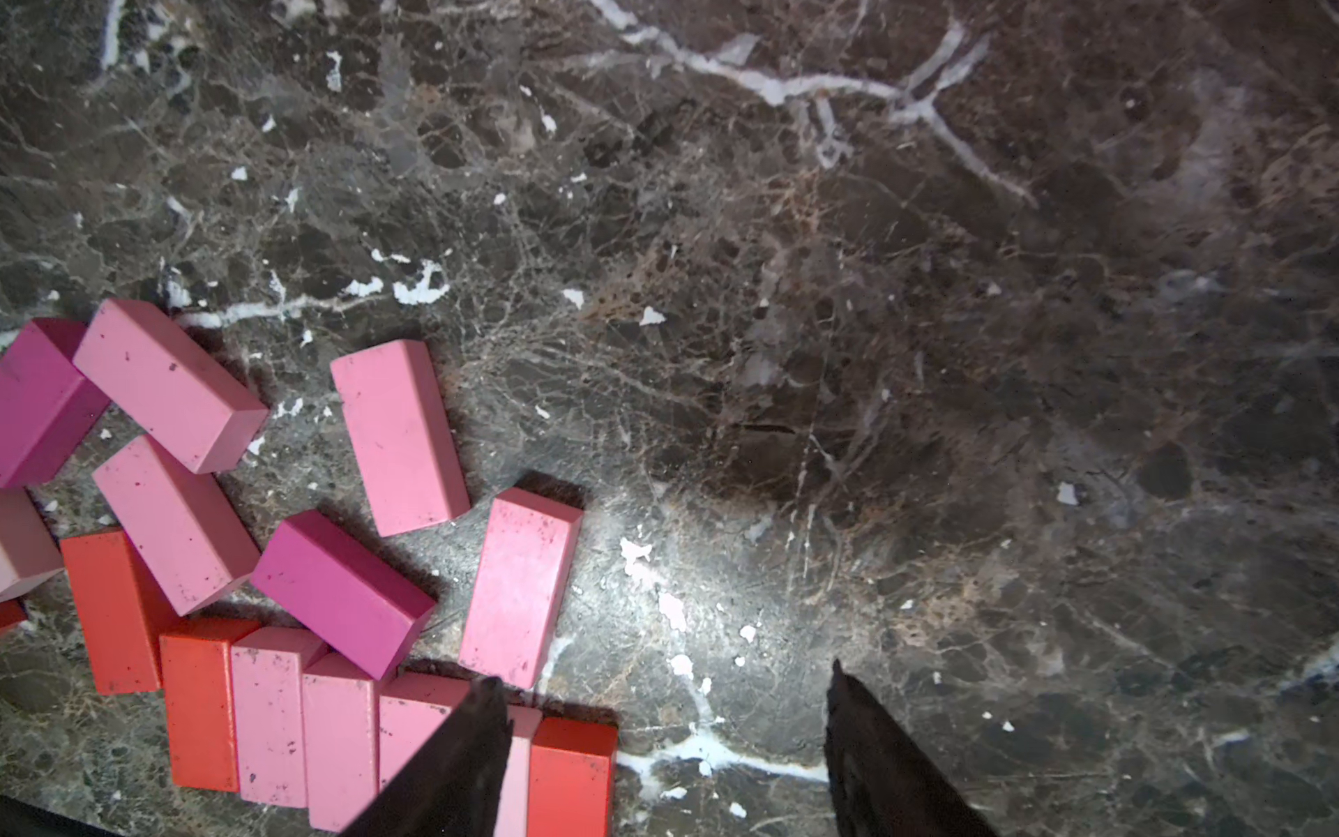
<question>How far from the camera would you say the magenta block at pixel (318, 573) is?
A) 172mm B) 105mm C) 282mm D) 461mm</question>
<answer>A</answer>
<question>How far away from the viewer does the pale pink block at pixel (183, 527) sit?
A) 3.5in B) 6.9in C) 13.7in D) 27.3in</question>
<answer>B</answer>
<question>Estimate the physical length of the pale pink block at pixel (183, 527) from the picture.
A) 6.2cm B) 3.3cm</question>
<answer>A</answer>
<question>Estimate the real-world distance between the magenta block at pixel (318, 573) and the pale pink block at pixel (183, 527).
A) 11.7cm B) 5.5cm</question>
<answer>B</answer>
